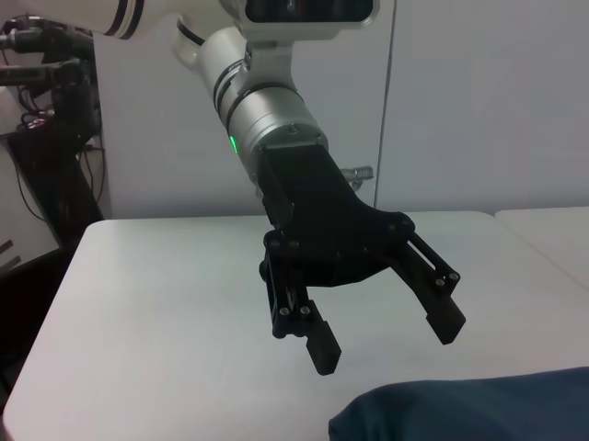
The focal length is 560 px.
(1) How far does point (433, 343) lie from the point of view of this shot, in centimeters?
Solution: The depth is 54.3 cm.
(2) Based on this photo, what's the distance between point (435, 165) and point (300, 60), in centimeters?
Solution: My estimate is 27.0 cm.
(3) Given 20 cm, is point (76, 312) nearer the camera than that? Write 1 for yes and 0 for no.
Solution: 0
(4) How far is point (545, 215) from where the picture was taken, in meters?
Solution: Close to 0.869 m.
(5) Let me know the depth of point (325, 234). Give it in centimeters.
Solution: 31.8 cm from the camera.
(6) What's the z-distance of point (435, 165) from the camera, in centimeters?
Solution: Approximately 87.2 cm.
